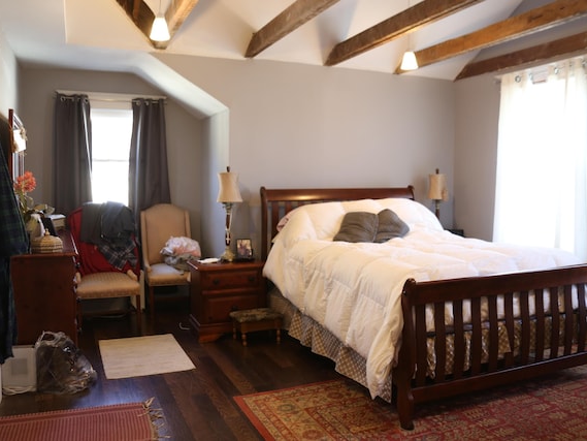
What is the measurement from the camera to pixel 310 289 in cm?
393

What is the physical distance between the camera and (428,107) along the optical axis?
5.76 metres

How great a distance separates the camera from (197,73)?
4.73 meters

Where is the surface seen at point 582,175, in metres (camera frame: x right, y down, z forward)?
(2.30, -0.36, 4.44)

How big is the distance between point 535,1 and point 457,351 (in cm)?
348

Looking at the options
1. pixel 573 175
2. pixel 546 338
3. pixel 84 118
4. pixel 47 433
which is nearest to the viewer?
pixel 47 433

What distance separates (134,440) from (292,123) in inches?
124

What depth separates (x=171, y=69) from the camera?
4.66m

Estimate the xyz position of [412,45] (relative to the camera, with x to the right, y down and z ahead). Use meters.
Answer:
(1.15, -1.68, 5.38)

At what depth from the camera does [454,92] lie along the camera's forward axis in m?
5.88

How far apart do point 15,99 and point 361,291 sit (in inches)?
136

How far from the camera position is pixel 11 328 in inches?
112

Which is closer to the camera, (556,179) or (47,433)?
(47,433)

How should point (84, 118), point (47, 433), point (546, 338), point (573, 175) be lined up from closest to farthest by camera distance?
1. point (47, 433)
2. point (546, 338)
3. point (573, 175)
4. point (84, 118)

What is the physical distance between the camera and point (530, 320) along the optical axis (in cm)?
339

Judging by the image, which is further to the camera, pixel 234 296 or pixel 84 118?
pixel 84 118

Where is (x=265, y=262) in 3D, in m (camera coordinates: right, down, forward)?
(-0.23, 0.35, 4.62)

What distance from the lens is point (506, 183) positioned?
5138 mm

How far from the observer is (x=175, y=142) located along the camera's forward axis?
583 centimetres

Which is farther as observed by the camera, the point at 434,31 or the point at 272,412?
the point at 434,31

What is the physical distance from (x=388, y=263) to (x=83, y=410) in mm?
1935

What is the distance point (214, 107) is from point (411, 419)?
3336mm

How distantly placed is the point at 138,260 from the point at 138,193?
0.74m
